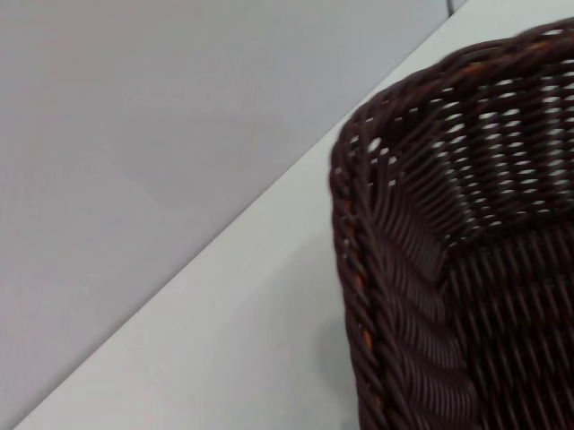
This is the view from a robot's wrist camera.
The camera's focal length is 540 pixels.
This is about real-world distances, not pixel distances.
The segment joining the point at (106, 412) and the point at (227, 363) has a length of 0.075 metres.
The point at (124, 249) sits 0.299 metres from the camera.
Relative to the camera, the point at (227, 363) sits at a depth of 0.296 metres.
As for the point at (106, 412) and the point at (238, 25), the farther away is the point at (106, 412).
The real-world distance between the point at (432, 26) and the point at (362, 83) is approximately 0.064 metres.
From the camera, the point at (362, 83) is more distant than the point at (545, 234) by 0.063 metres.
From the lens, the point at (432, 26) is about 0.357 metres away.
